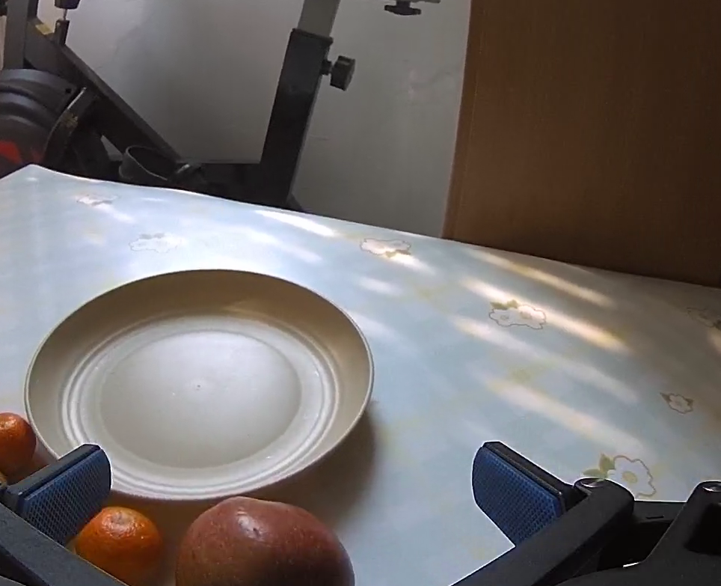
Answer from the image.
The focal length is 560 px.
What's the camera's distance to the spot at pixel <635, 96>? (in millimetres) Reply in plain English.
It's 441 mm away.

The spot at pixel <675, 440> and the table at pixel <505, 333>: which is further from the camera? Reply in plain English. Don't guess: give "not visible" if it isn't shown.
The table at pixel <505, 333> is the more distant one.

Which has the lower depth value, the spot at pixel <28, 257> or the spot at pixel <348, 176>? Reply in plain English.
It's the spot at pixel <28, 257>.

